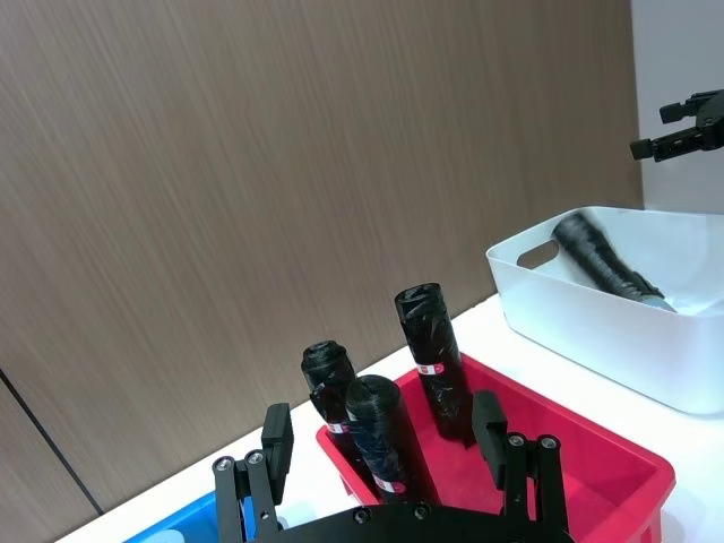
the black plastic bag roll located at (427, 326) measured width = 4.5 centimeters.
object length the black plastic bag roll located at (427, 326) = 16.5 centimeters.
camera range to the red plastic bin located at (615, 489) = 33.4 centimeters.
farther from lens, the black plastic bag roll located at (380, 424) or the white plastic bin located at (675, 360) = The white plastic bin.
